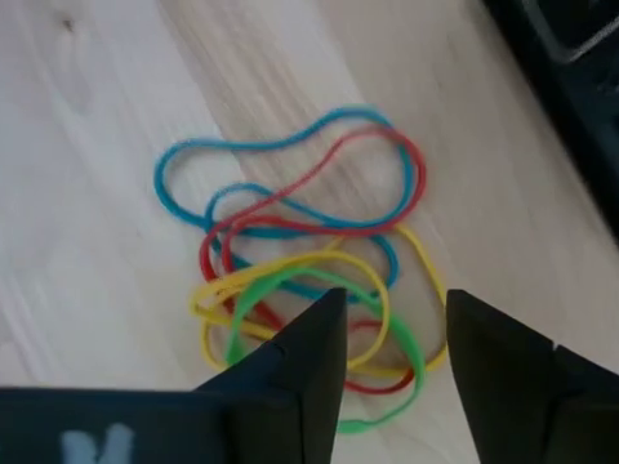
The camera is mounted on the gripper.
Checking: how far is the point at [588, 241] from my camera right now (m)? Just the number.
0.123
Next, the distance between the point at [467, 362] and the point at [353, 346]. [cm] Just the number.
4.8
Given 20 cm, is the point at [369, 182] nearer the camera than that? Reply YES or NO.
YES
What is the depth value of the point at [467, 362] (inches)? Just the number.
3.4
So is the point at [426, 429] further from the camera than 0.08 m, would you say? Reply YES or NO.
YES
